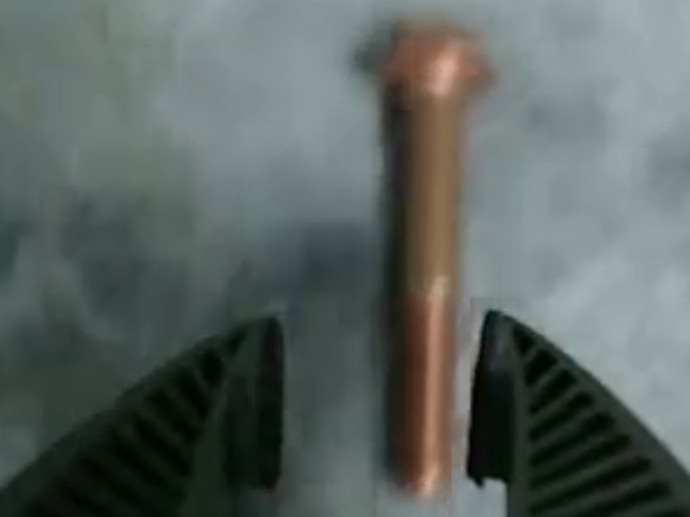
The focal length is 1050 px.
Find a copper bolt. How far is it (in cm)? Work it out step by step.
Position in the image: (422, 244)
Endpoints: (425, 20), (451, 483)
Apparent size = sqrt((451 - 425)**2 + (483 - 20)**2) = 464 px
Real size ~ 7.2 cm
Depth = focal length * real size / apparent size = 1050 * 7.2 / 464 = 16.3 cm
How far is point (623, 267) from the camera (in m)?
0.169
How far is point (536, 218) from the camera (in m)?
0.170
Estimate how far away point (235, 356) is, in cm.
11.8
